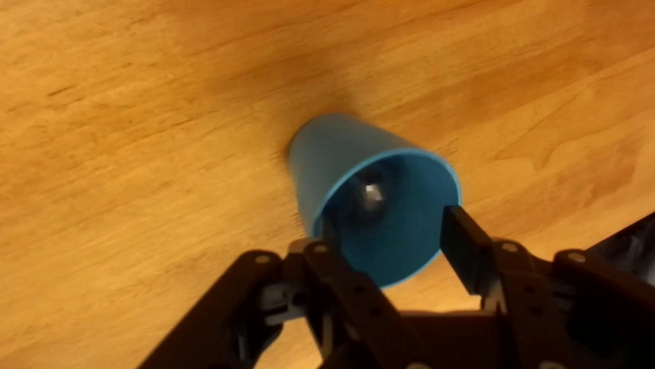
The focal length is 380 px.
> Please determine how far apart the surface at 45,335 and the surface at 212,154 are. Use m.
0.152
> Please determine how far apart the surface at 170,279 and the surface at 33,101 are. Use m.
0.125
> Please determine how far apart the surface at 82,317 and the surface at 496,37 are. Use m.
0.315
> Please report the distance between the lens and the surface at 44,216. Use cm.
19.7
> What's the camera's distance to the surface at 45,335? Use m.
0.228
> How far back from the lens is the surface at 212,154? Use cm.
21.5
